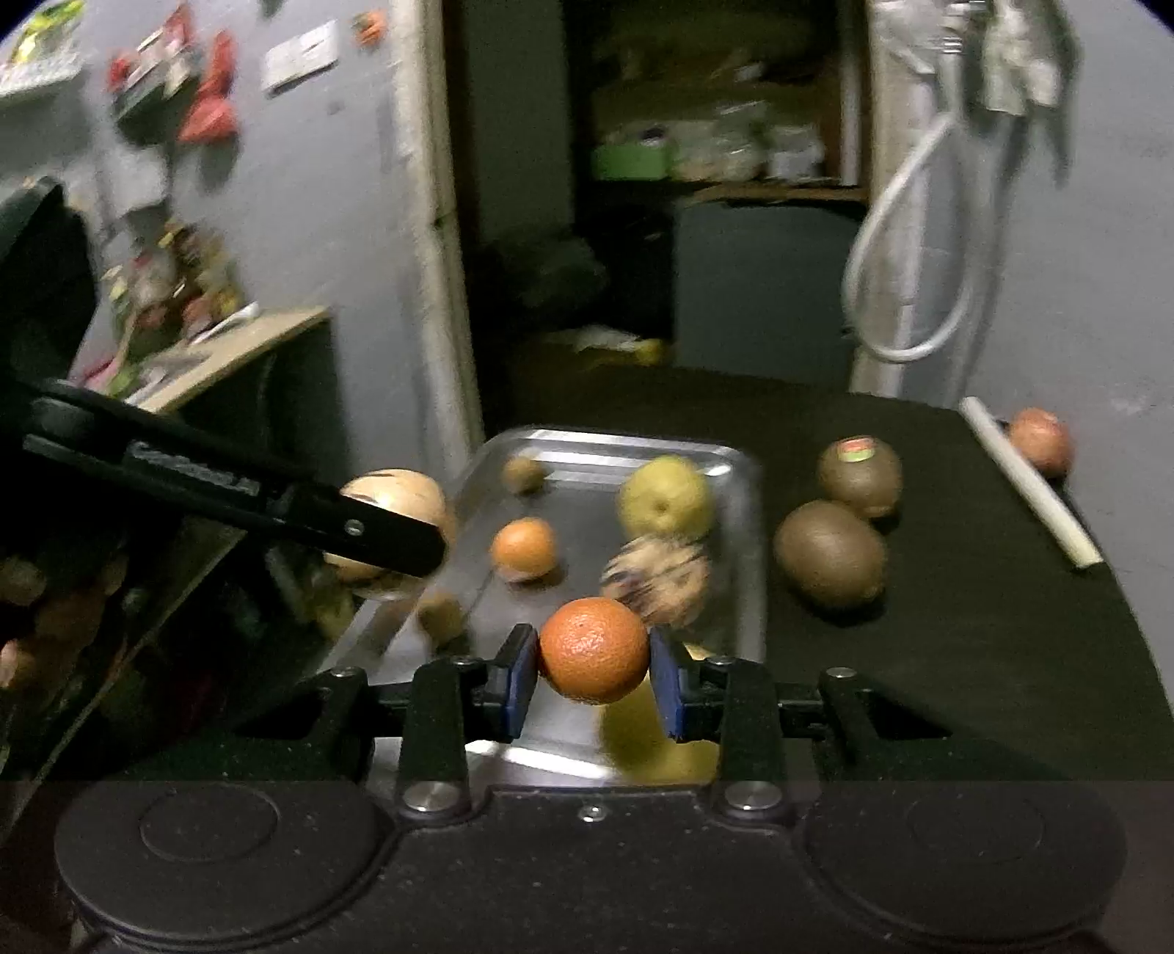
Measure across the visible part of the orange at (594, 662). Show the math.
Real size ~ 3.0 cm
Edge pixels: (594, 596), (594, 704)
Apparent size = 704 - 596 = 108 px
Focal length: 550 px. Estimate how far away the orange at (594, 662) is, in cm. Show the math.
Distance = focal length * real size / apparent size = 550 * 3.0 / 108 = 15.3 cm
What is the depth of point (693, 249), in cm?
106.9
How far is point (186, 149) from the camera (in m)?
0.780
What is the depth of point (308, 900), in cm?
3.5
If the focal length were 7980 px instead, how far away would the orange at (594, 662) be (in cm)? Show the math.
Distance = focal length * real size / apparent size = 7980 * 3.0 / 108 = 221.7 cm
